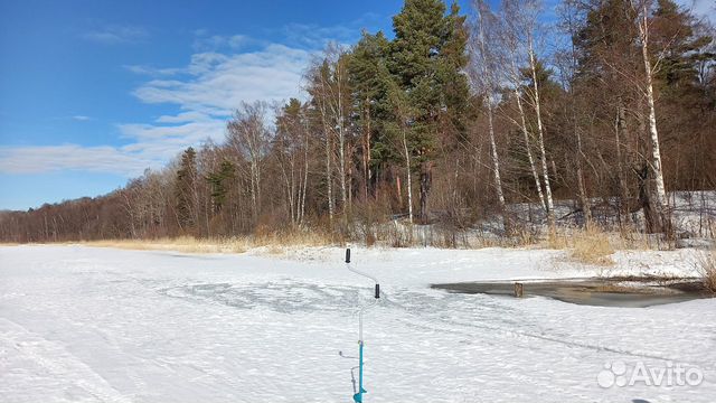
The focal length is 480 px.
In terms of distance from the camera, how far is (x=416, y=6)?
1118 inches

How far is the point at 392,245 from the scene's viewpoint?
22328 mm

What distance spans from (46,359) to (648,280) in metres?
12.0

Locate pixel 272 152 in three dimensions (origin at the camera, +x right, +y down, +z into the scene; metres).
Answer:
(-8.62, -4.90, 48.56)

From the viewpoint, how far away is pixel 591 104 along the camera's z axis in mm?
22156

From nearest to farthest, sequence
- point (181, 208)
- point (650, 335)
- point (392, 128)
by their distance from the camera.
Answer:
point (650, 335)
point (392, 128)
point (181, 208)

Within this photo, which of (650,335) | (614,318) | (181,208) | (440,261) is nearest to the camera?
(650,335)

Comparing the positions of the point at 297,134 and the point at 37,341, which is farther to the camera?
the point at 297,134

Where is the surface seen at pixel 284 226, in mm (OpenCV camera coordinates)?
(-4317, 1483, 28422)

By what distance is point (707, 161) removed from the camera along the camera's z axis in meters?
24.9

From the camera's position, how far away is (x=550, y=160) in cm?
2534

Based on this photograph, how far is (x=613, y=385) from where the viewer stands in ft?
14.2

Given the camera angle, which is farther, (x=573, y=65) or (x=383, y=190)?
(x=383, y=190)

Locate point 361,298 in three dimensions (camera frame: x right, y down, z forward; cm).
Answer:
(8, 197, 981)

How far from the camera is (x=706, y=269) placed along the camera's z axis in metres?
9.28

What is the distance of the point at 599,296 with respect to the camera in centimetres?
952

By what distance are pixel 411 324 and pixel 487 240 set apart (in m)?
14.2

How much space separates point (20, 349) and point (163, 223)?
7157 centimetres

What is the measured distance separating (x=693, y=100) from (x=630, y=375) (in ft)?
112

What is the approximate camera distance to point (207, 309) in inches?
350

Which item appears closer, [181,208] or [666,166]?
[666,166]

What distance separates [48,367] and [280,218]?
27101 mm

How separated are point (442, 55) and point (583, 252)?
671 inches
